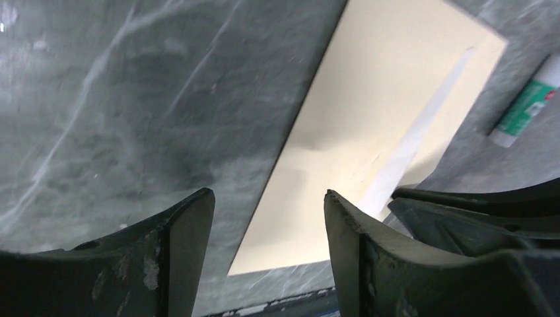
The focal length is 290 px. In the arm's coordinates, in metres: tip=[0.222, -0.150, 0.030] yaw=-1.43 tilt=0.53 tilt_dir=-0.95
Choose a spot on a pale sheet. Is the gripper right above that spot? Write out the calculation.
Pale sheet: at (401, 42)
Where the gripper would land: (250, 168)
Gap right in the picture ~ 0.089 m
Gap up in the picture ~ 0.062 m
Picture right, in the arm's axes = (cos(yaw), sin(yaw)) = (cos(-1.43), sin(-1.43)) = (0.140, -0.990)
Picture up, in the arm's axes = (-sin(yaw), cos(yaw)) = (0.990, 0.140)
Move = gap right * picture right + gap up * picture up = 0.089 * (0.140, -0.990) + 0.062 * (0.990, 0.140) = (0.074, -0.079) m
Target = tip + move = (0.222, -0.150) + (0.074, -0.079) = (0.296, -0.229) m
Distance to move = sqrt(0.074**2 + (-0.079)**2) = 0.108 m
Lined up (within 0.02 m)? 0.108 >= 0.02, so no
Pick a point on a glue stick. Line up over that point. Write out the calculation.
Glue stick: at (537, 92)
Where the gripper would land: (250, 168)
Gap right in the picture ~ 0.249 m
Gap up in the picture ~ 0.008 m
Picture right, in the arm's axes = (cos(yaw), sin(yaw)) = (cos(-1.43), sin(-1.43)) = (0.140, -0.990)
Picture up, in the arm's axes = (-sin(yaw), cos(yaw)) = (0.990, 0.140)
Move = gap right * picture right + gap up * picture up = 0.249 * (0.140, -0.990) + 0.008 * (0.990, 0.140) = (0.043, -0.245) m
Target = tip + move = (0.222, -0.150) + (0.043, -0.245) = (0.265, -0.395) m
Distance to move = sqrt(0.043**2 + (-0.245)**2) = 0.249 m
Already lined up (within 0.02 m)? 0.249 >= 0.02, so no
